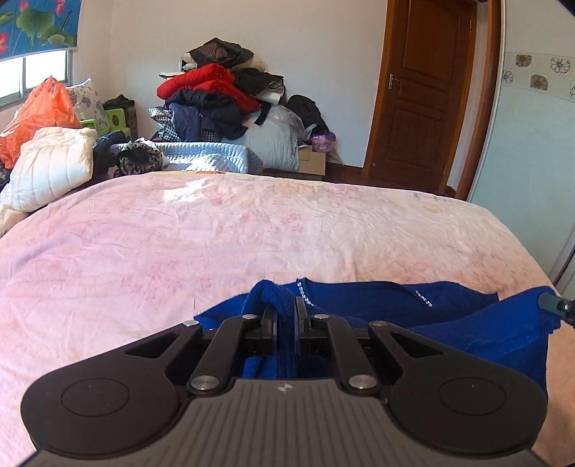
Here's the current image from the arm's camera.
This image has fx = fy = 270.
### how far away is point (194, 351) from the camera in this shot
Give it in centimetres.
8.0 centimetres

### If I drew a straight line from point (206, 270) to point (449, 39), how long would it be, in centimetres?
265.1 centimetres

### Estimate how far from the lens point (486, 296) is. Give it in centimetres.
35.8 centimetres

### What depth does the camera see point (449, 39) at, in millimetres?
1539 millimetres

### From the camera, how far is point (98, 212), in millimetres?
484 millimetres

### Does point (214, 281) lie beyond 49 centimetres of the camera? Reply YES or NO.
NO

